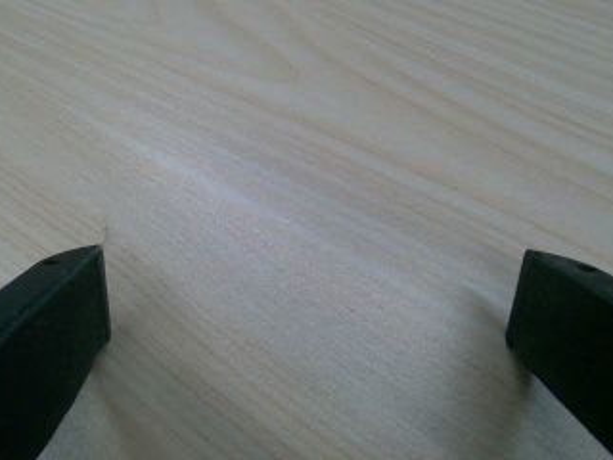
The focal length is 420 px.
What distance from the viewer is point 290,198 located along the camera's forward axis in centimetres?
11.4

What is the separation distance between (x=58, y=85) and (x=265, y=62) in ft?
0.221

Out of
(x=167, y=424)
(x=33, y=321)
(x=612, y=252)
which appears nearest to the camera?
(x=33, y=321)

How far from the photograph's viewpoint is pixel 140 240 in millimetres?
104

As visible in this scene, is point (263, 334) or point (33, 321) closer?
point (33, 321)

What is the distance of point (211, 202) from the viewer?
0.364ft

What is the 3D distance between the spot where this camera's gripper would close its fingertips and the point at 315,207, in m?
0.015

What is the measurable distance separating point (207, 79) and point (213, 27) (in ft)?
0.082

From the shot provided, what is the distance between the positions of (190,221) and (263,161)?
1.07 inches

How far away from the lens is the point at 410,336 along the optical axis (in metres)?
0.099

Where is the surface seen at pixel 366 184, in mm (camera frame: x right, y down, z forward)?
(16, -13, 118)

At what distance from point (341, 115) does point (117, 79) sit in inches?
2.87

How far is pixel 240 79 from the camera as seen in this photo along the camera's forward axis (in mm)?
132

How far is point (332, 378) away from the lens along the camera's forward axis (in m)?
0.093

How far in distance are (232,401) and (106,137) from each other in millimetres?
83

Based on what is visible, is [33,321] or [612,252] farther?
[612,252]

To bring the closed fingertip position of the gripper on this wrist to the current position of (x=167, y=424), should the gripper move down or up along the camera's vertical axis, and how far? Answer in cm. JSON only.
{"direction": "down", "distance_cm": 3.3}

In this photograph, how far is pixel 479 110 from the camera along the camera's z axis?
0.440ft

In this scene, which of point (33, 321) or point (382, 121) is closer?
point (33, 321)

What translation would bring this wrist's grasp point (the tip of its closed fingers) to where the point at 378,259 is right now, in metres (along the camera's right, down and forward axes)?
(0.020, -0.001, -0.005)

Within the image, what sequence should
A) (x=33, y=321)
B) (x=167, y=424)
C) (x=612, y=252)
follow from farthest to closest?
(x=612, y=252) > (x=167, y=424) > (x=33, y=321)

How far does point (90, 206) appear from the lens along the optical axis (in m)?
0.107

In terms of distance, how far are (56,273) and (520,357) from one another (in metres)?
0.095

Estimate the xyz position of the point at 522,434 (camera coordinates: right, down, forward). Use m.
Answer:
(0.045, 0.043, 0.092)

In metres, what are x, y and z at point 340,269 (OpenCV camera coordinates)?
(0.008, 0.010, 0.106)

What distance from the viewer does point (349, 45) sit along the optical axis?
143 millimetres

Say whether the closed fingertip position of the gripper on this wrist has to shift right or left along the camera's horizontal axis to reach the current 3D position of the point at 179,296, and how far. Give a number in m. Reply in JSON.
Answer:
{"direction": "left", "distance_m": 0.028}
